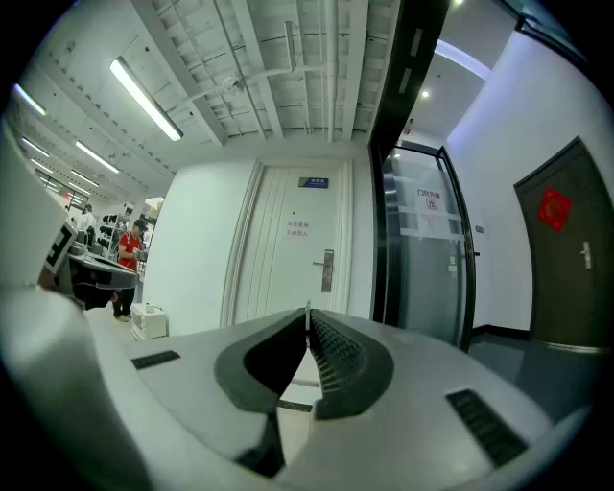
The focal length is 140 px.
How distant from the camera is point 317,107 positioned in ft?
4.431

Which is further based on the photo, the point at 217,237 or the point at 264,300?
the point at 217,237

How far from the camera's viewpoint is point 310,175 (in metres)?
1.458

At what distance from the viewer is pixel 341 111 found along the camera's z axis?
1.383 metres

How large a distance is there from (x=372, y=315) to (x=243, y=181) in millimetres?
1763

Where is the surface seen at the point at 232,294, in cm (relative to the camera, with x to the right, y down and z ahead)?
(-65.5, 46.3, 113.0)

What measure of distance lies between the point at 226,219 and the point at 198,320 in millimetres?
1020

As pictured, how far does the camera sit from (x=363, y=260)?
3.748 ft

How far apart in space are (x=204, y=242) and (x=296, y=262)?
950 millimetres

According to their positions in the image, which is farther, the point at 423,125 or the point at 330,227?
the point at 423,125

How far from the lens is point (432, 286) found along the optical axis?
883mm

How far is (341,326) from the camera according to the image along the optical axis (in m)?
0.077

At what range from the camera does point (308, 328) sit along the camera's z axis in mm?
97

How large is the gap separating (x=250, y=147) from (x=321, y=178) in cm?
107.9

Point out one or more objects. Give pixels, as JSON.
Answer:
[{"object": "key", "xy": [308, 308]}]

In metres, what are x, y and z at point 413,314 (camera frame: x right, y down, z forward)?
(0.745, 0.521, 0.843)

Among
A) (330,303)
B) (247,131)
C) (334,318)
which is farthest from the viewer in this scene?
(247,131)

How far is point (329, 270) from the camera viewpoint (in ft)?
3.804
